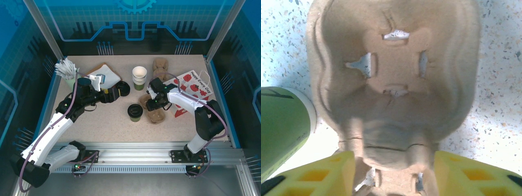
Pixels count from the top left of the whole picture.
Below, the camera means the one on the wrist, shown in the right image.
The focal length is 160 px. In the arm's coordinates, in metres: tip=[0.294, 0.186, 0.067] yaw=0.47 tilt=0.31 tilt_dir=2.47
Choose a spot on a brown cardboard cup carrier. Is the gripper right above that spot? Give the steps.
Brown cardboard cup carrier: at (395, 78)
Going straight down, the gripper lands at: (396, 149)
Offset right in the picture ≈ -0.006 m
Offset up in the picture ≈ 0.044 m
Picture right, in the arm's axes = (cos(yaw), sin(yaw)) = (cos(0.47), sin(0.47)) = (0.892, 0.453)
Picture up, in the arm's axes = (-sin(yaw), cos(yaw)) = (-0.453, 0.892)
Move = offset right * picture right + offset up * picture up = -0.006 * (0.892, 0.453) + 0.044 * (-0.453, 0.892) = (-0.025, 0.037) m
Goal = tip + move = (0.294, 0.186) + (-0.025, 0.037) = (0.269, 0.223) m
Length of the move = sqrt((-0.025)^2 + 0.037^2) = 0.045 m
Lined up (within 0.02 m)? 0.045 >= 0.02, so no
